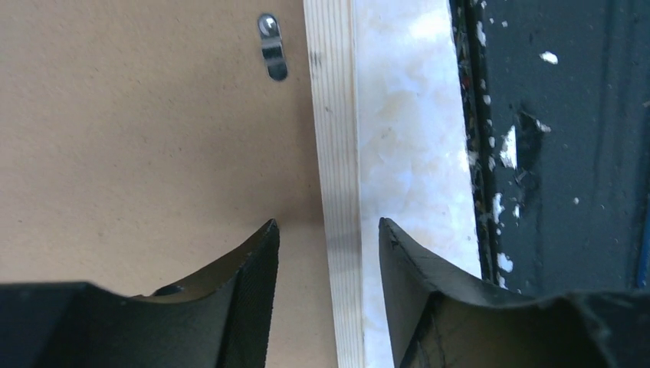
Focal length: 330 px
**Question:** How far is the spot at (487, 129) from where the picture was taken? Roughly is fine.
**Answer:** 13 cm

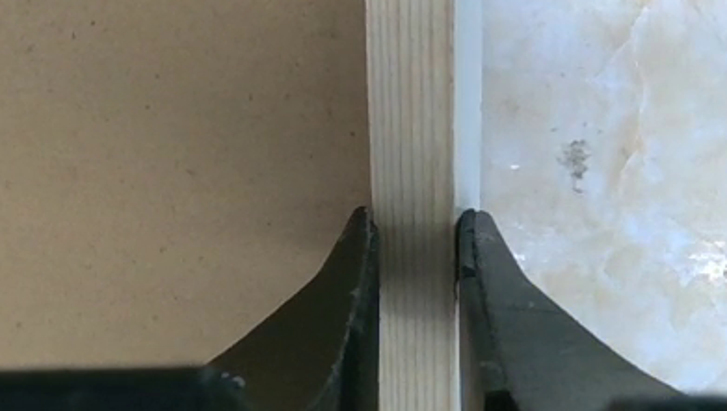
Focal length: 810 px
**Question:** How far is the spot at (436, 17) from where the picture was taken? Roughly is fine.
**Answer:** 13 cm

